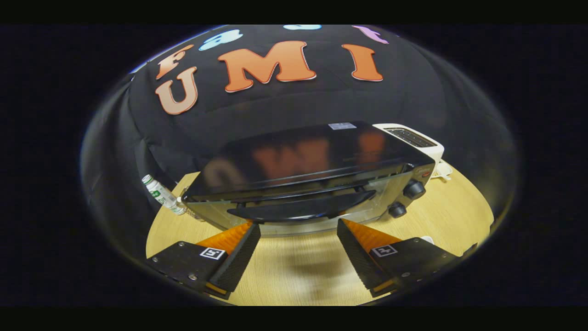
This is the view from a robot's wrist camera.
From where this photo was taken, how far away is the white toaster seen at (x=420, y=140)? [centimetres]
Roughly 29.5 centimetres.
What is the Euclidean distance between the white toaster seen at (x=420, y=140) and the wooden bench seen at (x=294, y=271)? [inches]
Roughly 18.4 inches.
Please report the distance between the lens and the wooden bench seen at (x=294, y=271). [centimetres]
Roughly 22.8 centimetres.
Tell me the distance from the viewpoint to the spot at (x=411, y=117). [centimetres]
Roughly 61.2 centimetres.
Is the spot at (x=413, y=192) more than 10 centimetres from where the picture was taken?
Yes.
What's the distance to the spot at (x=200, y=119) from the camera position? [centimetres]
Roughly 60.4 centimetres.
